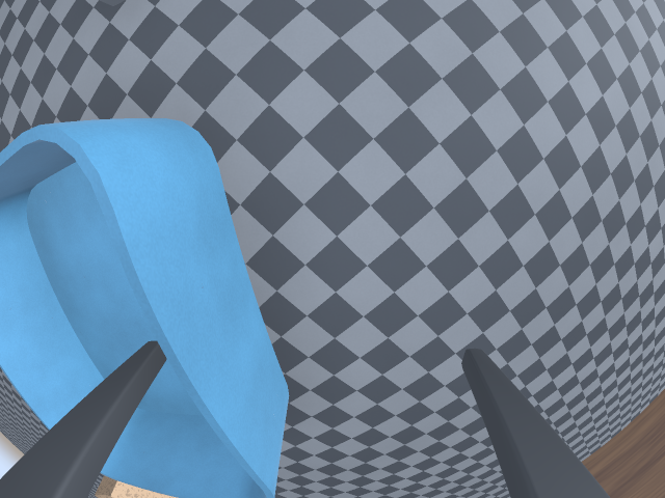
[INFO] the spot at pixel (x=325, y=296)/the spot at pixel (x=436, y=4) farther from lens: spot at pixel (x=325, y=296)
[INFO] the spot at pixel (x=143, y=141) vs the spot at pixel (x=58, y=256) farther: spot at pixel (x=58, y=256)
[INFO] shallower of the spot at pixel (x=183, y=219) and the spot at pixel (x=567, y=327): spot at pixel (x=183, y=219)
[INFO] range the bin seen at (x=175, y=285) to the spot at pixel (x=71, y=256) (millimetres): 105
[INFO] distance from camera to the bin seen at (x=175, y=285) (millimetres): 65
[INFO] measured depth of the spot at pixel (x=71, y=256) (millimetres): 112
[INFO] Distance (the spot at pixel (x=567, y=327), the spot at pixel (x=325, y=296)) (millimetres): 138
